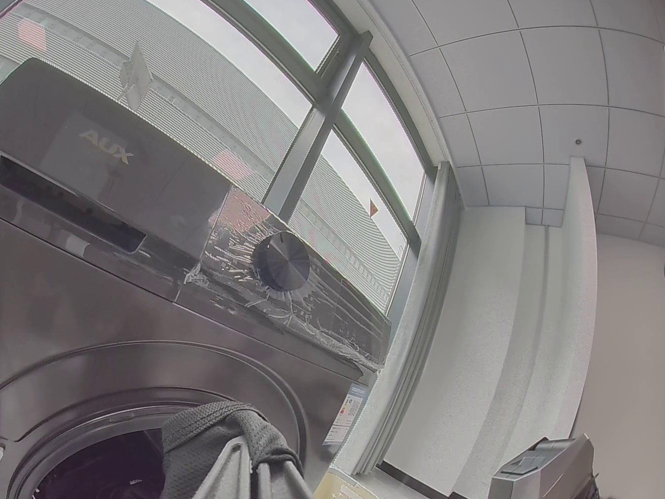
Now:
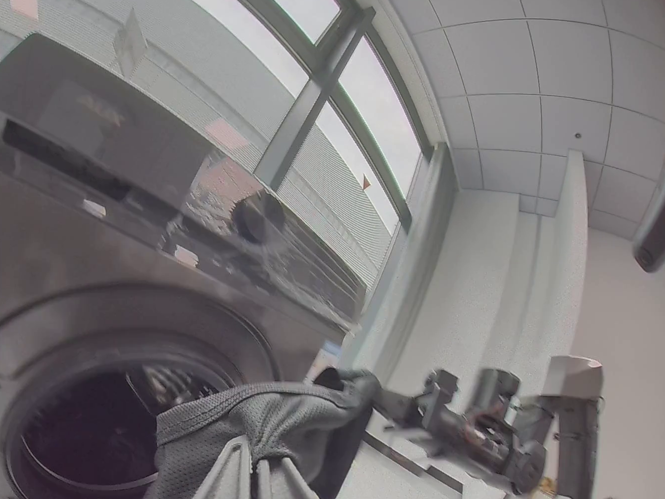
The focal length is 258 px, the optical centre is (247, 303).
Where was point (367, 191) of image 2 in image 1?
[374, 217]
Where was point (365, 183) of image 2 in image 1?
[372, 209]
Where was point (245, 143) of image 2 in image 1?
[250, 173]
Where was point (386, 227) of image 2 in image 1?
[394, 251]
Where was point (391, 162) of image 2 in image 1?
[395, 184]
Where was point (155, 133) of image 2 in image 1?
[169, 172]
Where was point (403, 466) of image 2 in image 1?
[425, 494]
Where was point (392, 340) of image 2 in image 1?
[407, 365]
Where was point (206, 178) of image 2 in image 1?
[226, 222]
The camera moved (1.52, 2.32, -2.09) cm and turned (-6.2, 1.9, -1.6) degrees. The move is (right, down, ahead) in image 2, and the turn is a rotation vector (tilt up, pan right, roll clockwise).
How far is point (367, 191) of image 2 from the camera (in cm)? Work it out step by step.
In image 1: (374, 217)
Lens distortion: too large to triangulate
Depth ≈ 155.6 cm
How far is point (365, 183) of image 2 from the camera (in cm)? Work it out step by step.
In image 1: (372, 209)
Lens distortion: too large to triangulate
Depth ≈ 152.4 cm
